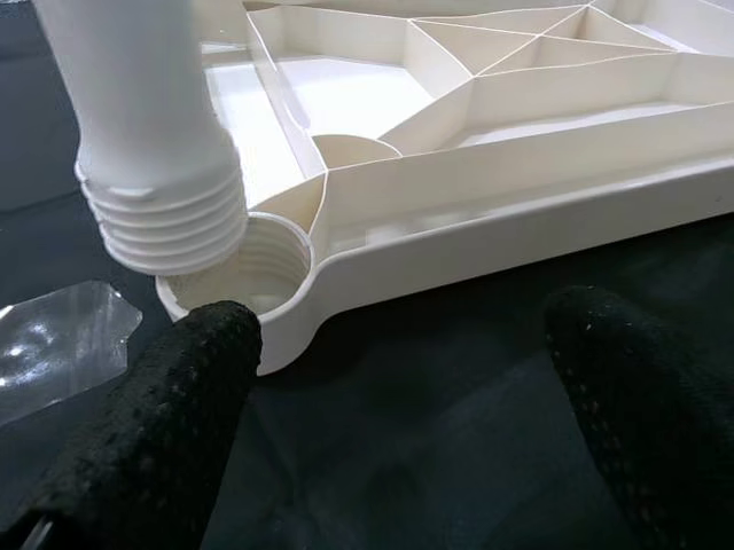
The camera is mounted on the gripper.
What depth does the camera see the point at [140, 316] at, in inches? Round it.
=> Approximately 7 inches.
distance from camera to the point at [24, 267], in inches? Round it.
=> 8 inches from the camera.
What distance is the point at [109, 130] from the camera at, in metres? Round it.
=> About 0.10 metres.
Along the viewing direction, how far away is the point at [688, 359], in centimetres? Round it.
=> 6 centimetres or so.
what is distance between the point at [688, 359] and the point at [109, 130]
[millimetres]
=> Around 120 millimetres.
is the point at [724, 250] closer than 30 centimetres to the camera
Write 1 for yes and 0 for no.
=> 1
